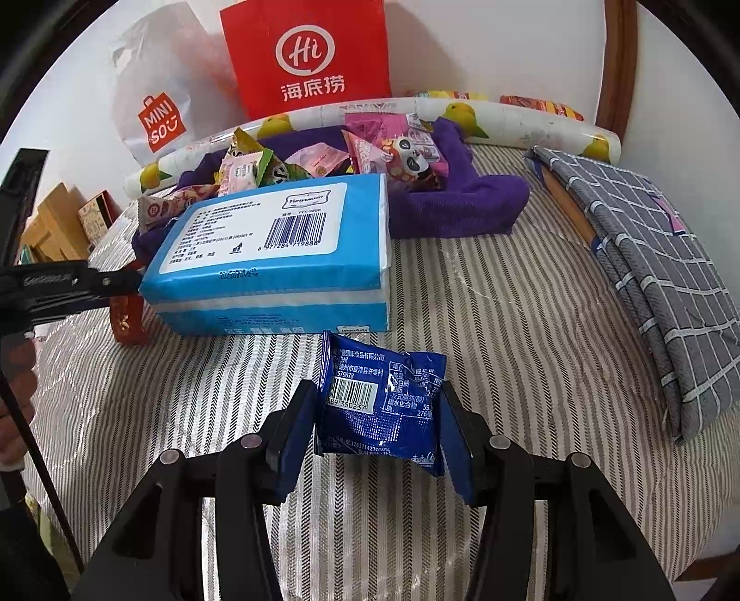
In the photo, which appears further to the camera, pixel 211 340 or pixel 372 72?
pixel 372 72

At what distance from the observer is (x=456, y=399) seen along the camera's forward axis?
3.80 inches

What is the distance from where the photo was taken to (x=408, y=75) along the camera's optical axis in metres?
0.370

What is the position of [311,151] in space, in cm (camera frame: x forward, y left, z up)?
(28.1, 7.4, 18.5)

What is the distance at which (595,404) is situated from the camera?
0.124 m

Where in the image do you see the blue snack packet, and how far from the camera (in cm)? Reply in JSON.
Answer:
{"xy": [382, 407], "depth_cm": 10.1}

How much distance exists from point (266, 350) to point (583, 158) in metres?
0.407

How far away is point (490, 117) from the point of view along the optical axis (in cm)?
29.2

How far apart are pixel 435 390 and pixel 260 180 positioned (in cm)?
20.6

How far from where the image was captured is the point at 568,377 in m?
0.137

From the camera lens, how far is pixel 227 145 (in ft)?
1.038

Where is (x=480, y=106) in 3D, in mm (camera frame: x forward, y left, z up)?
(287, -140, 278)

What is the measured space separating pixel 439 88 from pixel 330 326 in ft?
1.619

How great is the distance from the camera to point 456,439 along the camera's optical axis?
8.2 centimetres

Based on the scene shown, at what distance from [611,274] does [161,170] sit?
1.980 ft

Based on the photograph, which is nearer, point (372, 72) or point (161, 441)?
point (161, 441)

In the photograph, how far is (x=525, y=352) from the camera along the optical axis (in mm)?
151

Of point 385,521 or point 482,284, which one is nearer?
point 385,521
